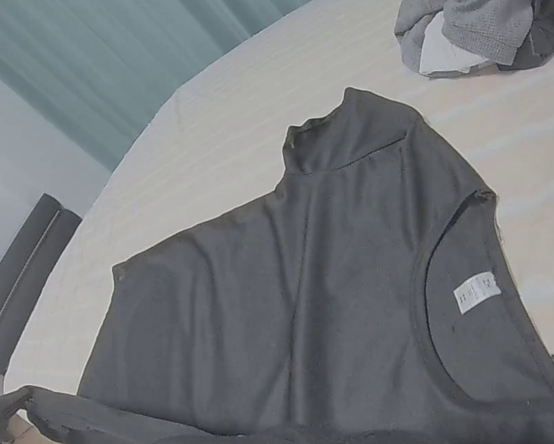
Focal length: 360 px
[request] Now find how far pixel (108, 1) is from pixel (218, 198). Measure in cm.
[reply] Approximately 174.2 cm.
[request] depth of pixel (108, 1) relative to pixel (213, 214), how much more
Measure in cm.
[reply] I'd say 110.9 cm.
[request] Estimate how far from the lens pixel (550, 146) is. Measure in cm.
[reply] The depth is 24.8 cm.
